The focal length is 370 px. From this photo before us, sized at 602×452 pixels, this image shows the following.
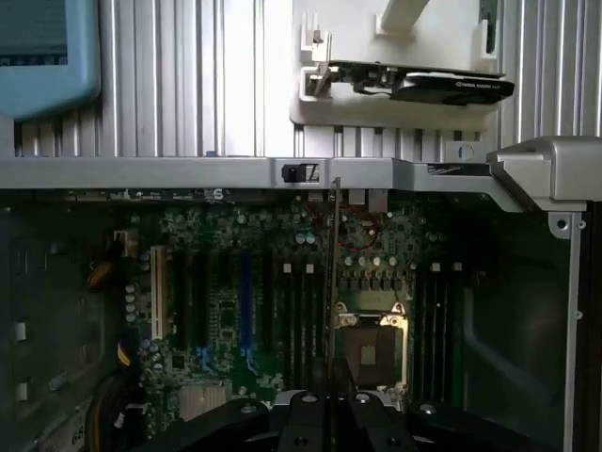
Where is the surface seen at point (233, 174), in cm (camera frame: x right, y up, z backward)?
(-3.6, 3.0, -19.9)

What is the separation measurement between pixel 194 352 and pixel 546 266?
302 millimetres

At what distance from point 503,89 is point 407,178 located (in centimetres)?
15.4

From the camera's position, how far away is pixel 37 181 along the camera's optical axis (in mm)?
198

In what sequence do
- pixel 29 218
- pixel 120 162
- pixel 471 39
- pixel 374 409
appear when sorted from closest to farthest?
pixel 374 409 → pixel 120 162 → pixel 29 218 → pixel 471 39

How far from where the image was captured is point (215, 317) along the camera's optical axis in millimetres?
356

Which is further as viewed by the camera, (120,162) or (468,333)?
(468,333)

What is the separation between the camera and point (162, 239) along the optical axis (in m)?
0.352

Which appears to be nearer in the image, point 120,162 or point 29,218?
point 120,162

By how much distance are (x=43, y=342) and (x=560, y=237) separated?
1.087 ft

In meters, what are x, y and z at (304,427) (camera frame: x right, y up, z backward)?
(0.001, -0.048, -0.089)

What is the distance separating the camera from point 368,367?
1.173 feet

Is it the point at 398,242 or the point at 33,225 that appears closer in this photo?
the point at 33,225

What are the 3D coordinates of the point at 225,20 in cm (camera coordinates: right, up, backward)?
(-7.4, 20.8, -36.3)

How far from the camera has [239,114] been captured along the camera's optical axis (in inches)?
14.45

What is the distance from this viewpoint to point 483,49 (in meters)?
0.337

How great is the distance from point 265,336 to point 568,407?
0.238 meters

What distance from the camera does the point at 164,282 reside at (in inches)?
13.59

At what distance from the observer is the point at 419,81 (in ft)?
0.945

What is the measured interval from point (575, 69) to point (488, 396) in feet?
1.085

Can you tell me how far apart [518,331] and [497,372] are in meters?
0.050

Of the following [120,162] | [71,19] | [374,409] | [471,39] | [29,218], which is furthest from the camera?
[471,39]

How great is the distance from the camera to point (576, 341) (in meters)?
0.205
